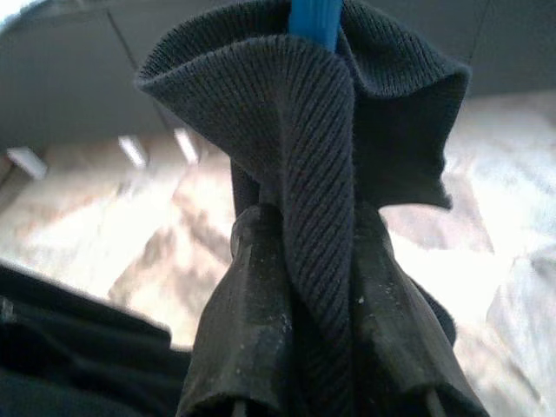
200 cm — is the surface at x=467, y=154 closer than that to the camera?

yes

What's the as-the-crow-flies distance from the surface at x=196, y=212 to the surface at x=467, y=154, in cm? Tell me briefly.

I get 81.0 cm.

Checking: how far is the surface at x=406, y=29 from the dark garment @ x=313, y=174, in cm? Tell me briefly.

I'd say 4.2 cm.

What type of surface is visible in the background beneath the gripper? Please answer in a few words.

A pale, mottled, stone-like floor.

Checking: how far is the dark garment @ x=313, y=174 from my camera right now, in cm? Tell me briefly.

The dark garment @ x=313, y=174 sits about 5.9 cm away.

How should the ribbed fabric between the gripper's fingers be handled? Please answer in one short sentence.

Hold the fabric firmly but gently, and move it slowly so that it does not slip or snag.

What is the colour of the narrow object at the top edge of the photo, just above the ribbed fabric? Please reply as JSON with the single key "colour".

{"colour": "blue"}

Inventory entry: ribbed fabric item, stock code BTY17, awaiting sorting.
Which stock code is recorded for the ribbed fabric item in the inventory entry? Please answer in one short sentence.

The recorded stock code is BTY17.

